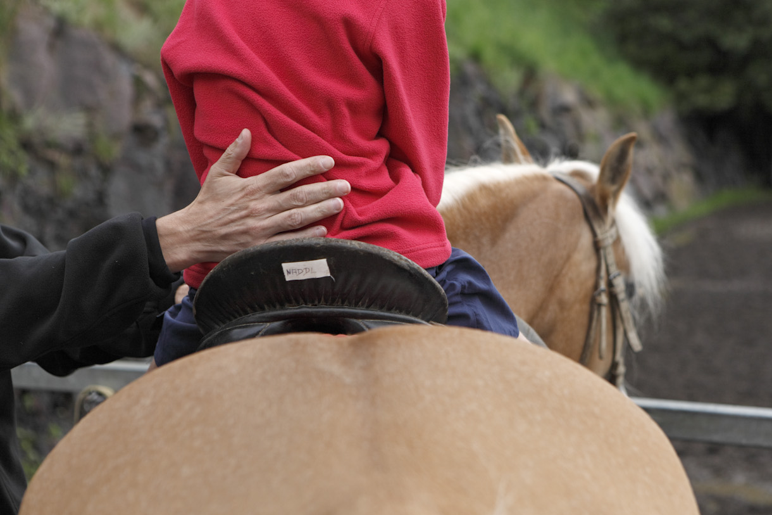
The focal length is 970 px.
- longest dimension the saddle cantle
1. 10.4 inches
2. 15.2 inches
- 1.
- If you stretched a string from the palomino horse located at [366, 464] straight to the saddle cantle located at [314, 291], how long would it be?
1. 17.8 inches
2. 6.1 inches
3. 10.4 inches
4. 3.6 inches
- 3.
